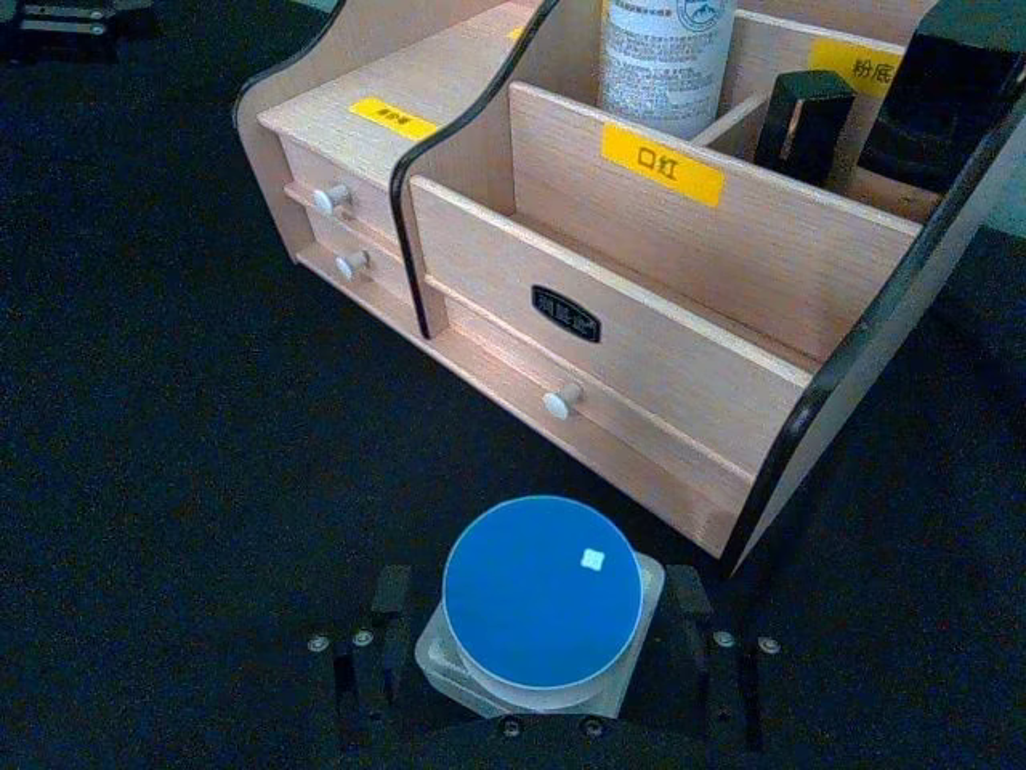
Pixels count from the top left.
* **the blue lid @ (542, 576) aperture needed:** 5.2 cm
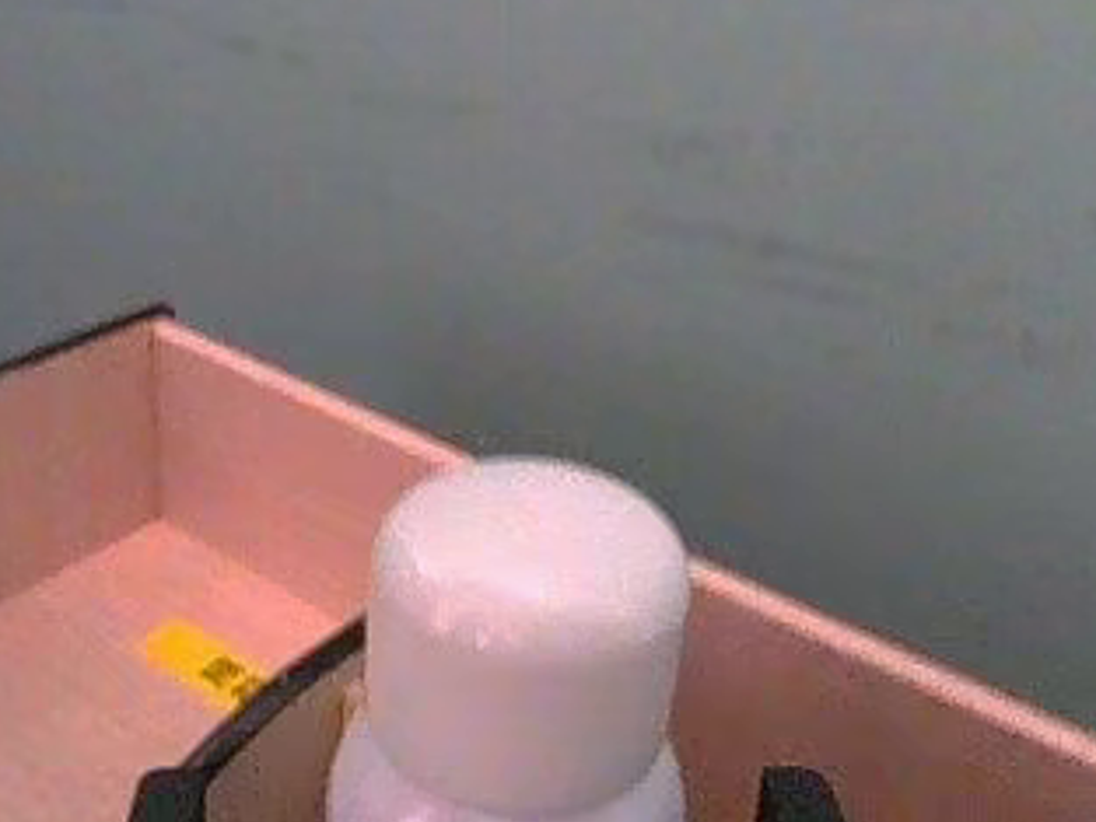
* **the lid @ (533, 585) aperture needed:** 3.3 cm
